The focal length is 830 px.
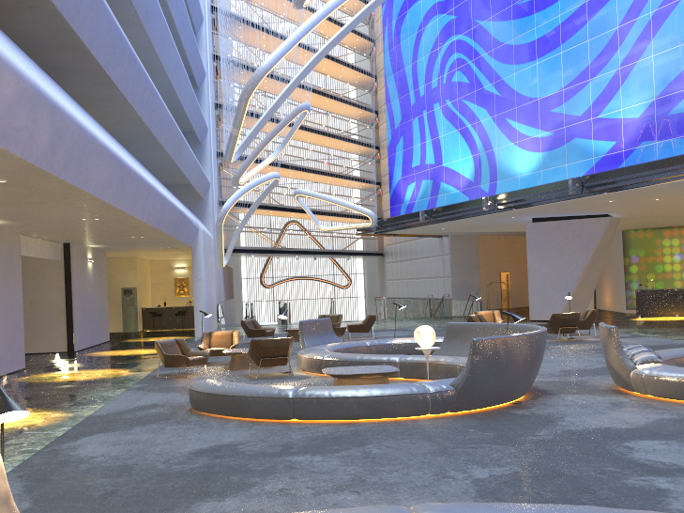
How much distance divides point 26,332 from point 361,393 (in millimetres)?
18132

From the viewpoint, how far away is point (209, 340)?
19.8m

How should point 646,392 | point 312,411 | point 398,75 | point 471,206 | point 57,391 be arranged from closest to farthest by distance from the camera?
point 312,411
point 646,392
point 57,391
point 471,206
point 398,75

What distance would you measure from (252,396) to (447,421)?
251 centimetres

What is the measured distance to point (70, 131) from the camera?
11.4 meters

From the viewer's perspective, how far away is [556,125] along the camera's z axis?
29.4 m

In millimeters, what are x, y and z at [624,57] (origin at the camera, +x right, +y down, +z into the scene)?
(8624, -6066, 26226)

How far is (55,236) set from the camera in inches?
903

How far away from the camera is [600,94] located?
2728 cm

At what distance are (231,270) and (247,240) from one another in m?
8.83

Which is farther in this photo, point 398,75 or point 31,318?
point 398,75

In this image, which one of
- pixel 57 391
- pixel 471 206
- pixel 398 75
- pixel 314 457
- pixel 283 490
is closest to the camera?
pixel 283 490

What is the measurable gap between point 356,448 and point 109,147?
7619 mm

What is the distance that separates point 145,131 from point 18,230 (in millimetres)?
6432

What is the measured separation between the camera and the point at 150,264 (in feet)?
139

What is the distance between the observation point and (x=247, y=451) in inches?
348

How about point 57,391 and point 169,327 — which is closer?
point 57,391

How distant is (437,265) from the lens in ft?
160

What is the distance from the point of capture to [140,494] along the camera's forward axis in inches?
278

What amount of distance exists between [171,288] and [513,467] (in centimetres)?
3634

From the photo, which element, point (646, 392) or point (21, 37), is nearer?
point (646, 392)

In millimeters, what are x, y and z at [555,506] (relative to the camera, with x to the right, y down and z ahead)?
(1223, 1433, 4808)

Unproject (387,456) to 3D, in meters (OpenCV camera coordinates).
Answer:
(0.45, 2.01, 8.37)
